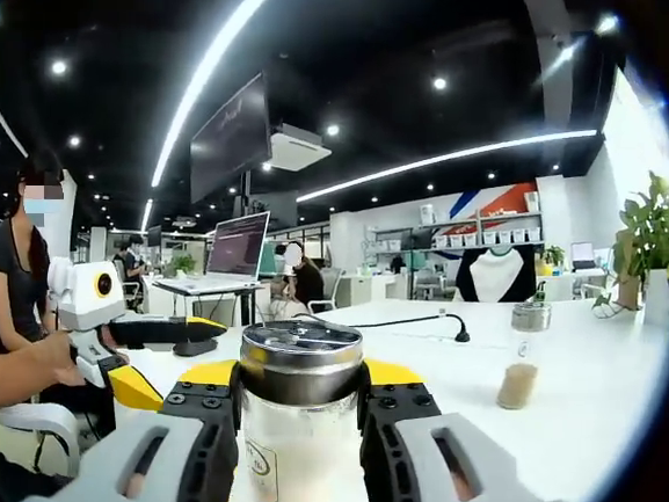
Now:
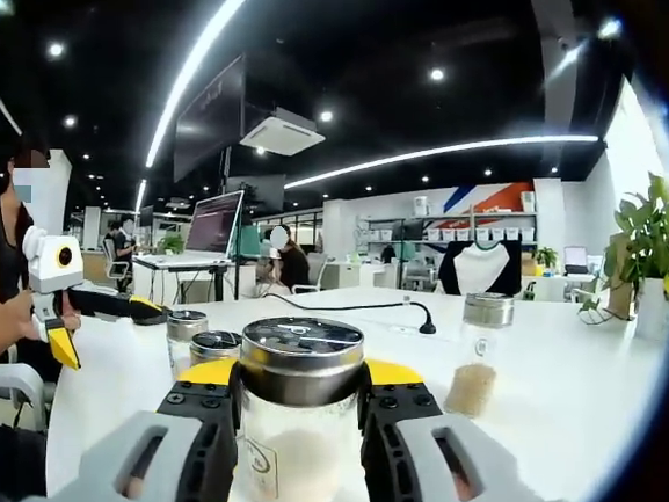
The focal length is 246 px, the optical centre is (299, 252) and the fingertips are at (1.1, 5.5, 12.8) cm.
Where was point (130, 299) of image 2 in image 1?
[187, 322]
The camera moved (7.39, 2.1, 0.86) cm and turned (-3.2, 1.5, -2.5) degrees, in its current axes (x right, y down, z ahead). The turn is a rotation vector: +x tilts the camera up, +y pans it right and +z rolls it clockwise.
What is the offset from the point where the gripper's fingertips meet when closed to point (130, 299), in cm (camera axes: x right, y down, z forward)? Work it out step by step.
Same point in image 1: (187, 322)
Lens distortion: too large to triangulate
Depth ≈ 25.1 cm
Right of the camera ≈ -21.2 cm
Down from the camera ≈ 5.9 cm
From the fingertips = (right, down, depth) − fingertips = (-21.2, 5.9, 25.1) − (1.1, 5.5, 12.8) = (-22.3, 0.4, 12.3) cm
Between the fingers? no
